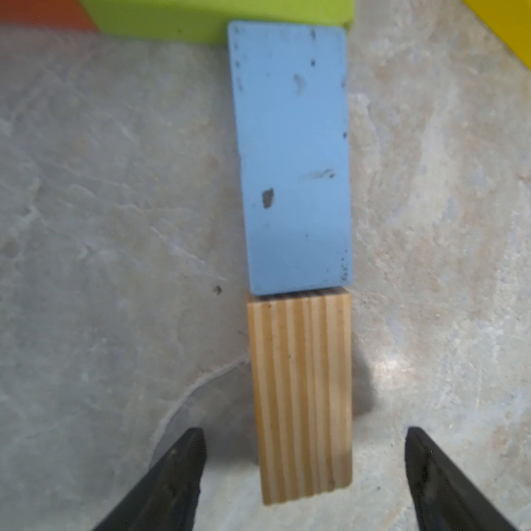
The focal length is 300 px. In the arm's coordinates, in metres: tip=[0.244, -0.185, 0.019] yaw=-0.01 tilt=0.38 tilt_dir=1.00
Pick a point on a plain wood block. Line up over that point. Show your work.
Plain wood block: at (301, 395)
Spot straight below the gripper: (306, 438)
Gap right in the picture ≈ -0.003 m
Gap up in the picture ≈ 0.019 m
Picture right, in the arm's axes = (cos(yaw), sin(yaw)) = (cos(-0.01), sin(-0.01)) = (1.000, -0.010)
Picture up, in the arm's axes = (-sin(yaw), cos(yaw)) = (0.010, 1.000)
Move = gap right × picture right + gap up × picture up = -0.003 × (1.000, -0.010) + 0.019 × (0.010, 1.000) = (-0.003, 0.019) m
Target = tip + move = (0.244, -0.185) + (-0.003, 0.019) = (0.241, -0.166) m
Distance to move = √((-0.003)² + 0.019²) = 0.019 m
Lined up before the move (within 0.02 m)? 0.019 < 0.02, so yes
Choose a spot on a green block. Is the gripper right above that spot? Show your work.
Green block: at (218, 18)
Spot straight below the gripper: (306, 438)
Gap right in the picture ≈ -0.021 m
Gap up in the picture ≈ 0.107 m
Picture right, in the arm's axes = (cos(yaw), sin(yaw)) = (cos(-0.01), sin(-0.01)) = (1.000, -0.010)
Picture up, in the arm's axes = (-sin(yaw), cos(yaw)) = (0.010, 1.000)
Move = gap right × picture right + gap up × picture up = -0.021 × (1.000, -0.010) + 0.107 × (0.010, 1.000) = (-0.020, 0.107) m
Target = tip + move = (0.244, -0.185) + (-0.020, 0.107) = (0.224, -0.078) m
Distance to move = √((-0.020)² + 0.107²) = 0.109 m
Lined up (within 0.02 m)? 0.109 ≥ 0.02, so no
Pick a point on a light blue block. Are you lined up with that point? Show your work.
Light blue block: at (294, 156)
Spot straight below the gripper: (306, 438)
Gap right in the picture ≈ -0.005 m
Gap up in the picture ≈ 0.079 m
Picture right, in the arm's axes = (cos(yaw), sin(yaw)) = (cos(-0.01), sin(-0.01)) = (1.000, -0.010)
Picture up, in the arm's axes = (-sin(yaw), cos(yaw)) = (0.010, 1.000)
Move = gap right × picture right + gap up × picture up = -0.005 × (1.000, -0.010) + 0.079 × (0.010, 1.000) = (-0.004, 0.079) m
Target = tip + move = (0.244, -0.185) + (-0.004, 0.079) = (0.240, -0.106) m
Distance to move = √((-0.004)² + 0.079²) = 0.079 m
Lined up (within 0.02 m)? 0.079 ≥ 0.02, so no
